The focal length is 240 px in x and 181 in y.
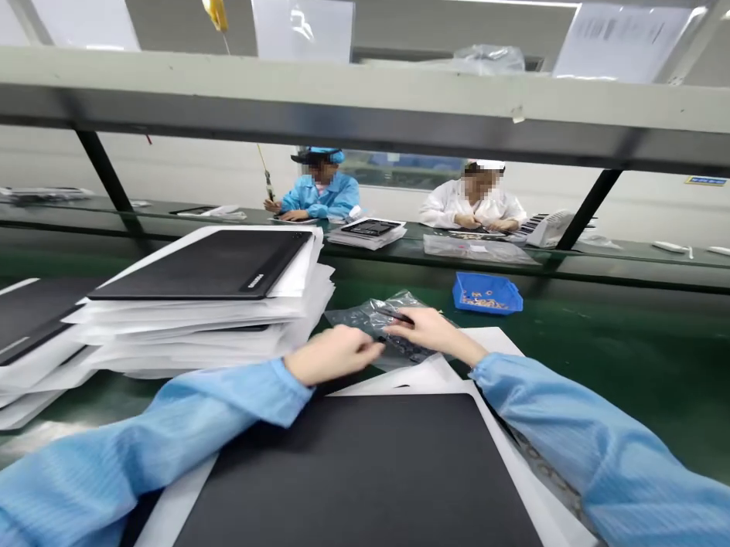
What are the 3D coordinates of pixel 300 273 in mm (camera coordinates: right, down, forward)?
(-76, 1, 297)

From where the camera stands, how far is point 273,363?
0.751ft

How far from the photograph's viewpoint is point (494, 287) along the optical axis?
1.826 feet

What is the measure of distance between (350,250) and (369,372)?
0.667m

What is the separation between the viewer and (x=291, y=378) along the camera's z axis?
217mm

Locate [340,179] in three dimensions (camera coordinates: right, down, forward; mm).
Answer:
(-139, -728, 1418)

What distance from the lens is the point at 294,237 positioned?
15.85 inches

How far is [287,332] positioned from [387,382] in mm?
145

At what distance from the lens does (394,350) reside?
14.64 inches

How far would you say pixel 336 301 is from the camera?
545mm

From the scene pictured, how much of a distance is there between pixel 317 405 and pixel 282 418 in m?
0.065

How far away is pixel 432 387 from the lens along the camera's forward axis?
272 mm

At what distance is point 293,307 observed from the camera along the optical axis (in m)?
0.269

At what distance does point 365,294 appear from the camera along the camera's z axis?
0.562 meters

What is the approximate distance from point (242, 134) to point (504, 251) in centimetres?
109.3

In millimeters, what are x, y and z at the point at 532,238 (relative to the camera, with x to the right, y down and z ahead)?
(747, -210, 1009)
